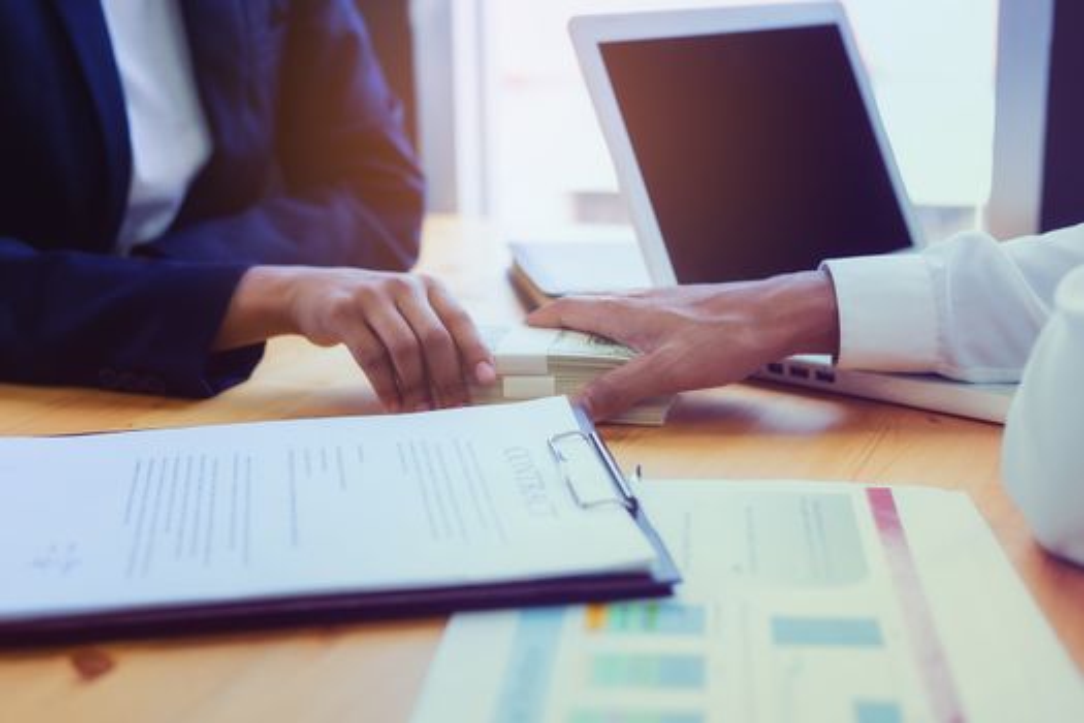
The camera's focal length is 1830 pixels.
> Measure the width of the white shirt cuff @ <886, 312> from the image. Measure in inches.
3.0 in
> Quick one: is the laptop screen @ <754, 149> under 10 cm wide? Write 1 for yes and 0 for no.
0
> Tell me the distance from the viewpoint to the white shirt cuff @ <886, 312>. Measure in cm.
112.0 cm
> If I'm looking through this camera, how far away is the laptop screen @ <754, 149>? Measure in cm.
132.8 cm
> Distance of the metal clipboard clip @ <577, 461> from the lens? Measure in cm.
96.8 cm
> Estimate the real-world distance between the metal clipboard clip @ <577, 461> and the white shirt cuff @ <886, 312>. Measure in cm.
25.9 cm
